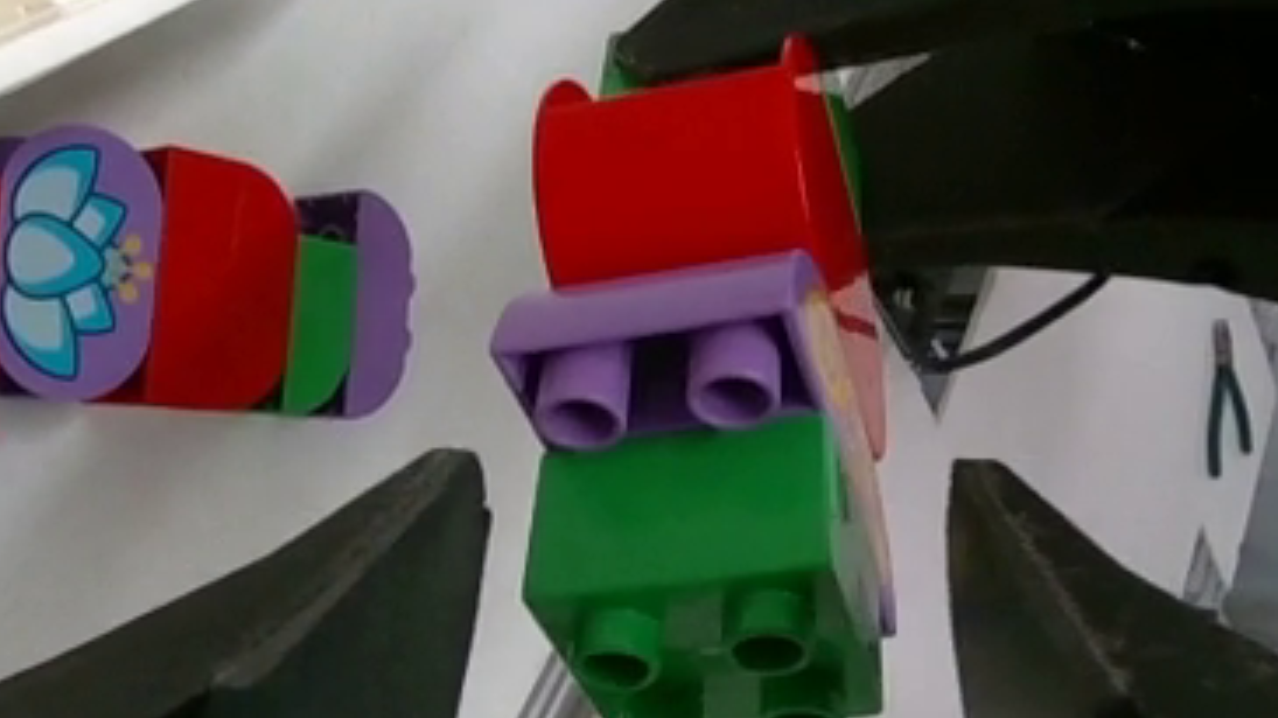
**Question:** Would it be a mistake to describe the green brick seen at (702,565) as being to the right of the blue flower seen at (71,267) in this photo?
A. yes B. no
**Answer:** B

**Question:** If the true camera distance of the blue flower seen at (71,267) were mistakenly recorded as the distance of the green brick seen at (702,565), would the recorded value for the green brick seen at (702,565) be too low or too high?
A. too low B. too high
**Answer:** B

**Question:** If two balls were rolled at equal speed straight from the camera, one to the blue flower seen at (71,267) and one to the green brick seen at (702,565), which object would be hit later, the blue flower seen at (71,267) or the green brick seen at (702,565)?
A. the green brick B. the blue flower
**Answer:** B

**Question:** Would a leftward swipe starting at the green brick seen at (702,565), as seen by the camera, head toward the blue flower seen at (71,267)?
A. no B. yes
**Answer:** B

